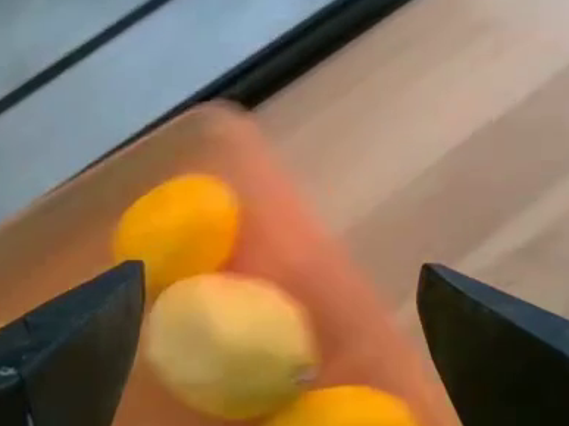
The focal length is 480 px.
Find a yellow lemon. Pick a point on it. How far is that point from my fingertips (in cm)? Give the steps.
Where the fingertips would meet: pixel (282, 289), depth ≈ 11.0 cm
Yellow lemon: pixel (177, 229), depth ≈ 21.6 cm
Forward = object depth − fingertip depth = 21.6 − 11.0 = 10.6 cm
Right of the fingertips ≈ -3.8 cm
Down from the fingertips ≈ -0.8 cm
Total distance = √(forward² + right² + down²) = √(10.6² + (-3.8)² + (-0.8)²) = 11.3 cm
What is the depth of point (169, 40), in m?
1.57
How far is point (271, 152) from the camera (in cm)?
28.0
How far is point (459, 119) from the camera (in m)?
0.26
